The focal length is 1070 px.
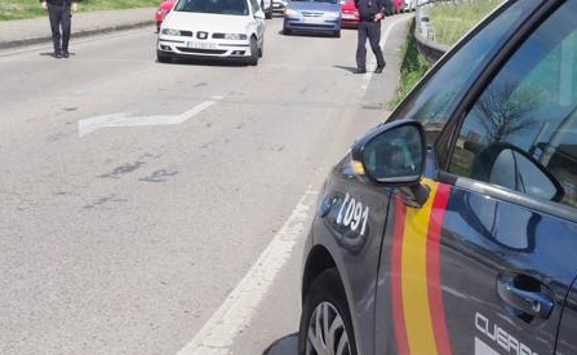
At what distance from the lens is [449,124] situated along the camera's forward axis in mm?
3207

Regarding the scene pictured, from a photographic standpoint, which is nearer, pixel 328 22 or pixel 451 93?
pixel 451 93

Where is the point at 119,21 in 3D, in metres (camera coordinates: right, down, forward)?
(-5.68, -5.25, 36.11)

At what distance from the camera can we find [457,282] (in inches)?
106

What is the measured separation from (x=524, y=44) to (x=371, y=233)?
2.61 ft

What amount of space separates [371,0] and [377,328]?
18200mm

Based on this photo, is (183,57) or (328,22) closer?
(183,57)

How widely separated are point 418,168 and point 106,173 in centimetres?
713

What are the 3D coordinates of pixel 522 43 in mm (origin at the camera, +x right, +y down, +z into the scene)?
(648, -372, 2956)

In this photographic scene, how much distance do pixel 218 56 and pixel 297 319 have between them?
1618 centimetres

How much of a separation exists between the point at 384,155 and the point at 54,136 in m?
9.28

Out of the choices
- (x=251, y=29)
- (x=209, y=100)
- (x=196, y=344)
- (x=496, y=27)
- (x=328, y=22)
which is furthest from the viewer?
(x=328, y=22)

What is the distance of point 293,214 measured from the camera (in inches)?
335

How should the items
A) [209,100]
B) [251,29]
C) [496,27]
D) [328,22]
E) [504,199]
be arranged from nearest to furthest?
[504,199] → [496,27] → [209,100] → [251,29] → [328,22]

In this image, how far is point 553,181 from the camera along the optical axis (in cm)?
260

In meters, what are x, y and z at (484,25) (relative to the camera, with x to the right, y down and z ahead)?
(0.61, -0.48, 3.33)

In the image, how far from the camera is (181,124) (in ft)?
43.7

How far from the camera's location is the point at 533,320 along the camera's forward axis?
228 cm

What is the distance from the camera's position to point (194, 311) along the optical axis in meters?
5.89

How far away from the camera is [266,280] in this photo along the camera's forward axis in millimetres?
6568

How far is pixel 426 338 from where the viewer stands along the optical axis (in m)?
2.85

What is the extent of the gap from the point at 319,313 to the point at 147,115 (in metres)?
10.4

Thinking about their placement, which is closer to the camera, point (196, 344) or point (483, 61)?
point (483, 61)
